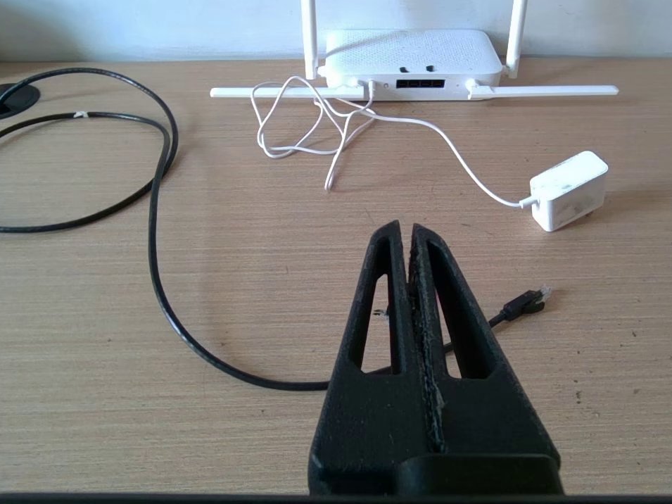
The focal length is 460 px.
Could you figure out which of the adapter seen at (x=568, y=191) and the router seen at (x=411, y=63) is farther away?
=> router
Could you figure out which of pixel (x=654, y=232) and pixel (x=420, y=18) is farther away?
=> pixel (x=420, y=18)
Could you figure out which of pixel (x=496, y=113) and pixel (x=184, y=393) is farther away?
=> pixel (x=496, y=113)
Need depth of pixel (x=20, y=30) from the camera. (Unit: mm)
=> 614
I'm checking: pixel (x=565, y=71) further than 1000 mm from the camera?
=> No.
